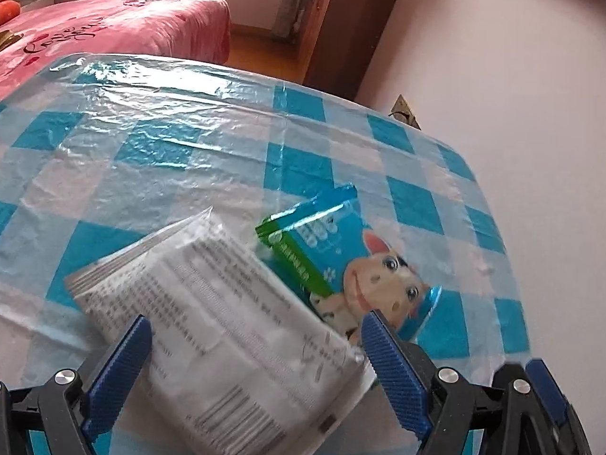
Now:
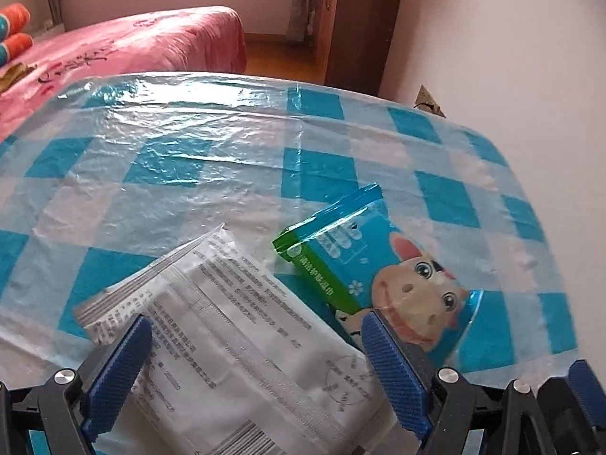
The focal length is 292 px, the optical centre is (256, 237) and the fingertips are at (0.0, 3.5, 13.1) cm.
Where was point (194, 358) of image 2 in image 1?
[185, 327]
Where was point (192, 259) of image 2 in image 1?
[183, 237]
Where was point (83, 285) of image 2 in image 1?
[73, 256]
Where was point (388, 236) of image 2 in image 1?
[361, 232]
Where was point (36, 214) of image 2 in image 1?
[24, 184]
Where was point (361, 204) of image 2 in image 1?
[338, 201]
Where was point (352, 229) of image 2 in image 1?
[329, 223]
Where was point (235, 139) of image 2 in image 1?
[223, 129]
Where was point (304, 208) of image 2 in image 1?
[284, 200]
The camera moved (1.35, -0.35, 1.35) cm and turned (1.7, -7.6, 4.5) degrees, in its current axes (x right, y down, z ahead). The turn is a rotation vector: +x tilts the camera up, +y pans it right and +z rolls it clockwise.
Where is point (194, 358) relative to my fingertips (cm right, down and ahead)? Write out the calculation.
Same point in image 1: (185, 327)
Lens distortion: small
Without the rotation = (185, 327) rotated by (-1.7, 7.6, -4.5) degrees = (232, 338)
Disparity in x = 232 − 194 = 38 px
Pixels from centre = 232 − 256 = -24 px
Depth = (focal length × move right − pixels from centre × move ahead) / disparity = (292 × 1.35 − (-24) × 1.35) / 38 = (394.2 − (-32.4)) / 38 = 426.6 / 38 = 11.2 cm
Right of the camera ≈ -2.6 cm
Down from the camera ≈ 5.0 cm
Offset = (right, down, depth) − fingertips = (-2.6, 5.0, 11.2) − (0.0, 3.5, 13.1) = (-2.6, 1.5, -1.9) cm
Between the fingers? maybe
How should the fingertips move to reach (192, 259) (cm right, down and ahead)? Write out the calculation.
Same point in image 1: (183, 237)
Lens distortion: small
Without the rotation = (183, 237) rotated by (-1.7, 7.6, -4.5) degrees = (224, 250)
Disparity in x = 224 − 192 = 32 px
Pixels from centre = 224 − 256 = -32 px
Depth = (focal length × move right − pixels from centre × move ahead) / disparity = (292 × 1.35 − (-32) × 1.35) / 32 = (394.2 − (-43.2)) / 32 = 437.4 / 32 = 13.7 cm
Right of the camera = (x − centre x) × depth / focal length = (192 − 256) × 13.7 / 292 = -3.0 cm
Down from the camera = (y − centre y) × depth / focal length = (259 − 237) × 13.7 / 292 = 1.0 cm
Offset = (right, down, depth) − fingertips = (-3.0, 1.0, 13.7) − (0.0, 3.5, 13.1) = (-3.0, -2.5, 0.6) cm
Between the fingers? no
